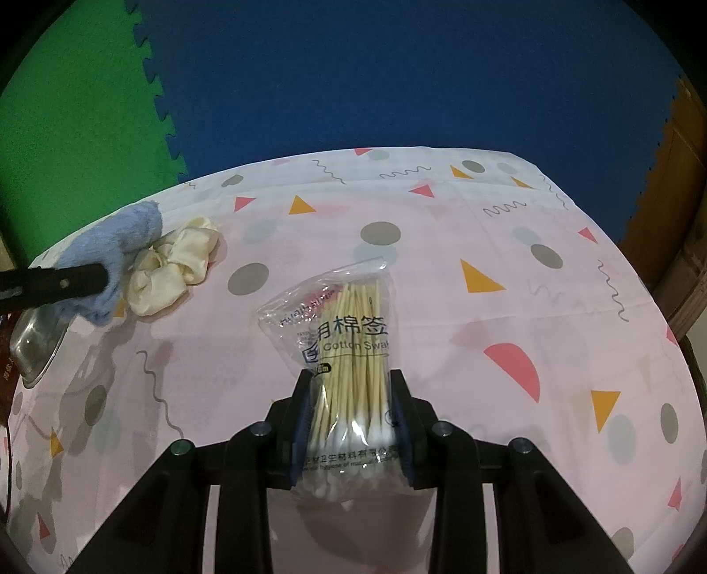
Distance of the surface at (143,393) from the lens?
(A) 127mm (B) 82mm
A
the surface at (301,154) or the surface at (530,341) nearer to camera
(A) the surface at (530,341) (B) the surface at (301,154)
A
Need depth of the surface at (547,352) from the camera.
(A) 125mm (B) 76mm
A
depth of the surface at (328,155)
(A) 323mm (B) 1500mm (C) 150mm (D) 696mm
A
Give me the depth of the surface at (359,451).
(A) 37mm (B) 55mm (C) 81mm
C
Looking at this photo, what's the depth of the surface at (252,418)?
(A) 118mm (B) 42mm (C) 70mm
A
